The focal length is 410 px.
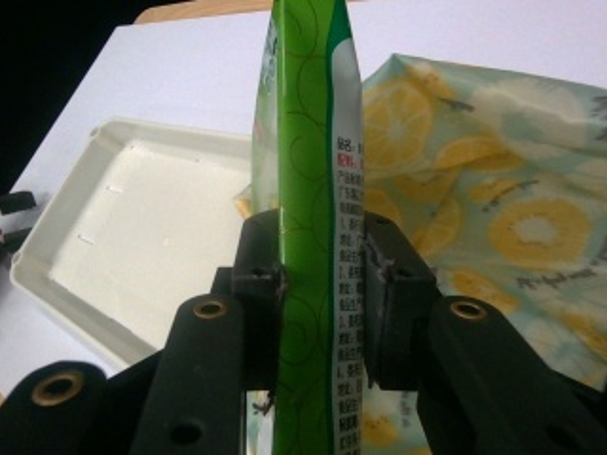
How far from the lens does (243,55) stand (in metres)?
0.462

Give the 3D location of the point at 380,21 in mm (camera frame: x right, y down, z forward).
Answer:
(72, -195, 395)

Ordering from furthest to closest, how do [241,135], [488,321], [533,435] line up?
[241,135] > [488,321] > [533,435]

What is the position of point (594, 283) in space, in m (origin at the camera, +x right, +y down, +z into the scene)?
(0.142, 0.027, 0.212)

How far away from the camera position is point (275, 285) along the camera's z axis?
0.077 metres

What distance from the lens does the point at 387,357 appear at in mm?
81

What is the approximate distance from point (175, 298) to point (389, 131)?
0.781ft

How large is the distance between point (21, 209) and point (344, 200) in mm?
557

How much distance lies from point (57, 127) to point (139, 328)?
0.398m

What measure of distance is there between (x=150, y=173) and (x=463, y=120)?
13.60 inches

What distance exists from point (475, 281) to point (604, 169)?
92mm

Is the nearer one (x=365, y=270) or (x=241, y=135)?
(x=365, y=270)

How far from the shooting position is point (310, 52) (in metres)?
0.083

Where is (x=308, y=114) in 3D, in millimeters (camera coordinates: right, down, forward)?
(1, -23, 83)

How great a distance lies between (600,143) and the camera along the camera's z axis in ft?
0.514

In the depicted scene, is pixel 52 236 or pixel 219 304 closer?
pixel 219 304

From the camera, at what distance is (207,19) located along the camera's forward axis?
532 mm

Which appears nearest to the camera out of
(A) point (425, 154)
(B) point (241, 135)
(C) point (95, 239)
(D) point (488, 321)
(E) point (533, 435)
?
(E) point (533, 435)

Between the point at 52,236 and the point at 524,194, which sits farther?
the point at 52,236

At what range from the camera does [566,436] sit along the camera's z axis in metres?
0.049

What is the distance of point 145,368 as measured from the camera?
0.218ft

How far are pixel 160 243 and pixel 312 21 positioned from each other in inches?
13.40

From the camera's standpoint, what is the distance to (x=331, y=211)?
8.4cm
